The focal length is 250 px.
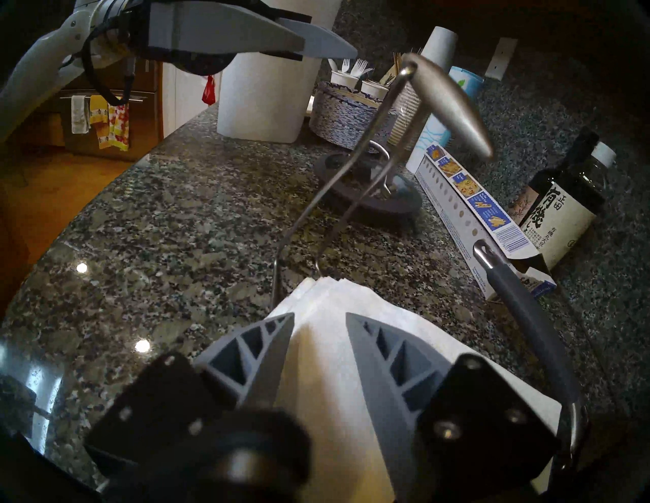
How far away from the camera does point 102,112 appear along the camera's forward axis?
139.4 centimetres

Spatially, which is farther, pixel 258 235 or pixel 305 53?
pixel 258 235

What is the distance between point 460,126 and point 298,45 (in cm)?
8.8

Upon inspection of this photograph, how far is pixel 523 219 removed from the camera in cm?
32.8

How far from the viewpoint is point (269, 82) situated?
1.140ft

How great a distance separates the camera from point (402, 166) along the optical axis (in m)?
0.522

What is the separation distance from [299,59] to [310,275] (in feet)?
0.608

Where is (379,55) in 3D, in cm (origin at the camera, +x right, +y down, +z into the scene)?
(21.2, -70.2, 80.2)

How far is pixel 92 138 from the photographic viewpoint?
4.931ft

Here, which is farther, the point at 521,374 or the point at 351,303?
the point at 521,374

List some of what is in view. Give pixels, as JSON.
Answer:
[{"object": "top napkin", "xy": [316, 351]}]

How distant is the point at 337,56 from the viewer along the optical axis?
16.7cm

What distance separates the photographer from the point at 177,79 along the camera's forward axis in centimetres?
136.4

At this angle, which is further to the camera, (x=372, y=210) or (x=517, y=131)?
(x=517, y=131)

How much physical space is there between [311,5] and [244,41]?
1.010ft

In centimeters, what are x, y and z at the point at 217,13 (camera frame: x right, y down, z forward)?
(-4.7, -10.7, 9.0)

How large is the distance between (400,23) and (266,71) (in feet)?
2.481

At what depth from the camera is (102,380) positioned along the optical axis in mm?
113
